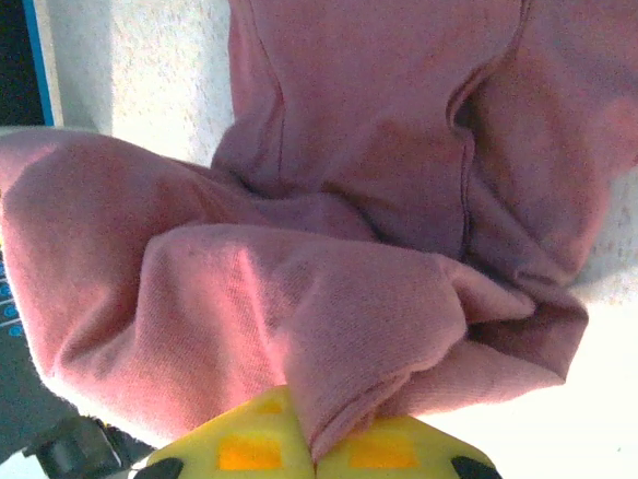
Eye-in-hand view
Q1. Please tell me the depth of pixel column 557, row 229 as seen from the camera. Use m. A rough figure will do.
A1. 0.18

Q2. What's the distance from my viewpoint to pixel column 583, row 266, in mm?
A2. 193

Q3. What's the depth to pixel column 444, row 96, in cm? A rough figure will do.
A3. 21

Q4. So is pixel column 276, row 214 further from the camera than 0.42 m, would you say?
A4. No

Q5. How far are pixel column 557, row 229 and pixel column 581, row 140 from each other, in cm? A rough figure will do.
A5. 4

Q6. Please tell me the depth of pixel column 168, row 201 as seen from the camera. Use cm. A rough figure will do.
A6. 17

